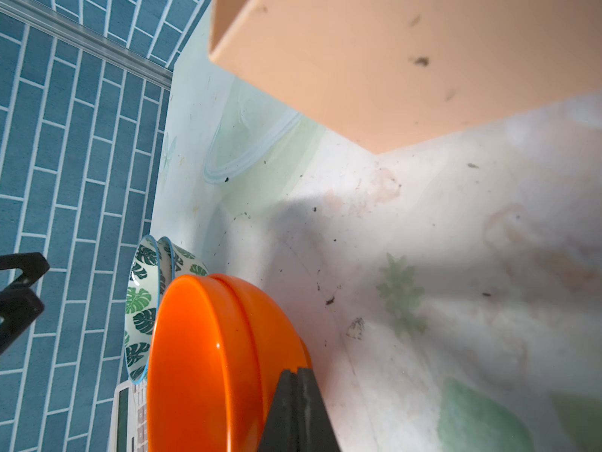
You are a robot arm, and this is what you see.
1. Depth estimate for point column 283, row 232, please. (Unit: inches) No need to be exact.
8 in
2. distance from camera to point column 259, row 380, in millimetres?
90 mm
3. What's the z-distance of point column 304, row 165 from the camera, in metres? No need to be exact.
0.18 m
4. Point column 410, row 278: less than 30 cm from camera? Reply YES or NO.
YES
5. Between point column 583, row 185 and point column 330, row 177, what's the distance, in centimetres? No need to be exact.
11 cm
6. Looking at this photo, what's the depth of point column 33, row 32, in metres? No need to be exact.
0.50 m
